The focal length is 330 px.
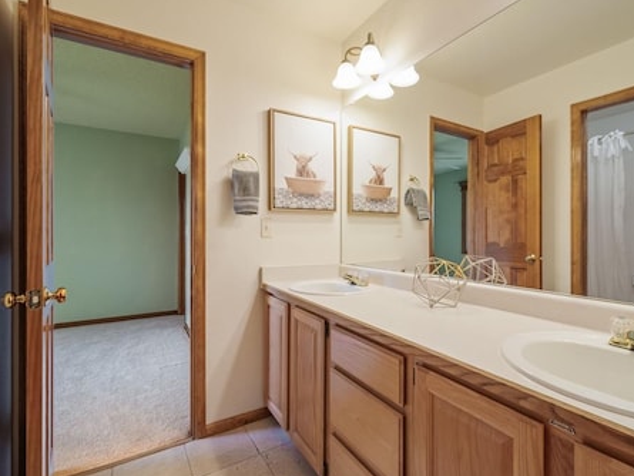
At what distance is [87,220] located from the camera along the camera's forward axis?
437 cm

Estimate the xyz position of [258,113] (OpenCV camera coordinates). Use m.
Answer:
(-0.34, -0.77, 2.03)

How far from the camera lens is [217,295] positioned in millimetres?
1968

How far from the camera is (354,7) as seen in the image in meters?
1.91

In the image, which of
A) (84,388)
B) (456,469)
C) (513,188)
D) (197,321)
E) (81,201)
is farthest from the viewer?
(81,201)

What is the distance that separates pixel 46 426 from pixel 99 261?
3.61 metres

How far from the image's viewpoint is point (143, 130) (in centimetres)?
442

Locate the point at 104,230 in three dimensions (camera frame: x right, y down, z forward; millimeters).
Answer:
(-2647, -113, 4449)

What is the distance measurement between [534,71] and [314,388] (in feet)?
5.06

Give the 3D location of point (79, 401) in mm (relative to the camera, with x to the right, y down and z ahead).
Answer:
(-1576, 1093, 2422)

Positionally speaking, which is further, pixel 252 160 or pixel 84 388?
pixel 84 388

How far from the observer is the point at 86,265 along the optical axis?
172 inches

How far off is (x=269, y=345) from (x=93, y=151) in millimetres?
3864

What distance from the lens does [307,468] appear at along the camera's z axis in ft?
5.40

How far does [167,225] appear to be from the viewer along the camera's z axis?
4.74 metres

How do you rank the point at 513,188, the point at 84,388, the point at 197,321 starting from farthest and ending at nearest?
the point at 84,388
the point at 197,321
the point at 513,188

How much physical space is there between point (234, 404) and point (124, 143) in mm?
3897

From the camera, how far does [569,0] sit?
39.5 inches

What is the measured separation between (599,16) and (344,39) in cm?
163

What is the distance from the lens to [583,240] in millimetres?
999

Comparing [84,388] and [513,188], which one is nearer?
[513,188]

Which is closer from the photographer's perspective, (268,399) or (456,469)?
(456,469)

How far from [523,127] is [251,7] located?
5.74ft
